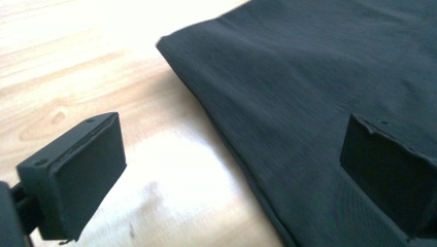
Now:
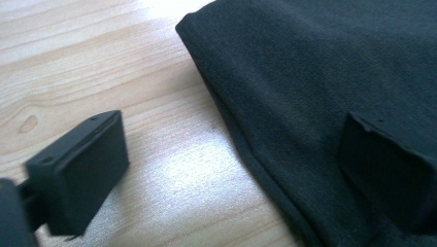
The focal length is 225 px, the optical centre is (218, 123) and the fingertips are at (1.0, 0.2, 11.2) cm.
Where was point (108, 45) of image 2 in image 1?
[109, 62]
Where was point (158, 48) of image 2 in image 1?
[144, 63]
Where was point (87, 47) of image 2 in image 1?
[93, 64]
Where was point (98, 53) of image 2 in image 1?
[102, 67]
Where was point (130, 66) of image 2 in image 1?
[126, 76]
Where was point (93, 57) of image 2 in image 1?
[98, 70]
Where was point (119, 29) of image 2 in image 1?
[115, 50]
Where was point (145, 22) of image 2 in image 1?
[134, 45]
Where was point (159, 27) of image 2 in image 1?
[143, 49]
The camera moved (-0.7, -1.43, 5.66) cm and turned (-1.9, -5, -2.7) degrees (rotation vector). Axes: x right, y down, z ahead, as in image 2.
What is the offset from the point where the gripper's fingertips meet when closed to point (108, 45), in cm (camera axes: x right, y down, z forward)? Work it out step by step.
In image 1: (109, 62)
Lens distortion: small
Without the rotation = (109, 62) rotated by (1.9, 5, 2.7) degrees = (134, 52)
Parallax in x = 134 - 108 = 26 px
Pixels from centre = 134 - 218 = -84 px
Depth = (focal length * move right - pixels from centre * move ahead) / parallax = (225 * (-0.7) - (-84) * 5.66) / 26 = (-157.5 - (-475.44)) / 26 = 317.94 / 26 = 12.2 cm
Right of the camera = (x - centre x) * depth / focal length = (108 - 218) * 12.2 / 225 = -6.0 cm
Down from the camera = (y - centre y) * depth / focal length = (45 - 123) * 12.2 / 225 = -4.2 cm
Offset = (right, down, depth) - fingertips = (-6.0, -4.2, 12.2) - (1.0, 0.2, 11.2) = (-7.0, -4.4, 1.0) cm
Between the fingers? no
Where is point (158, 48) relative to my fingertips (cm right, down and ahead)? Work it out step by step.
In image 1: (144, 63)
Lens distortion: small, but the parallax is too slight for a reliable depth
Estimated depth: about 12.5 cm
Right of the camera = (x - centre x) * depth / focal length = (158 - 218) * 12.5 / 225 = -3.3 cm
Down from the camera = (y - centre y) * depth / focal length = (48 - 123) * 12.5 / 225 = -4.2 cm
Offset = (right, down, depth) - fingertips = (-3.3, -4.2, 12.5) - (1.0, 0.2, 11.2) = (-4.3, -4.4, 1.3) cm
Between the fingers? no
